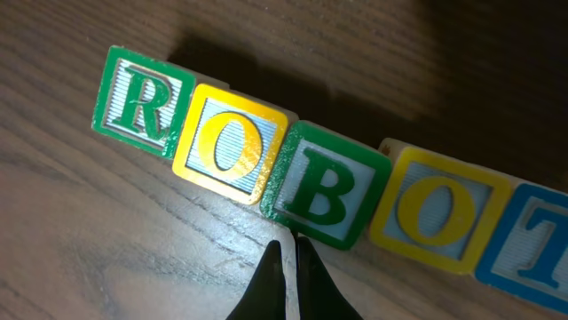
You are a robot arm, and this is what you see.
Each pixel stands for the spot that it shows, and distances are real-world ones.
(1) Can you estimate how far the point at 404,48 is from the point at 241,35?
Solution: approx. 6.0 cm
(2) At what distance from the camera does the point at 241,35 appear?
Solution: approx. 10.9 cm
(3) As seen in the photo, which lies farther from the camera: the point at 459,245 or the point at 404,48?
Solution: the point at 404,48
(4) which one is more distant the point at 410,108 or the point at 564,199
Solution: the point at 410,108
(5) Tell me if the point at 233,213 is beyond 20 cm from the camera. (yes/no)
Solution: no
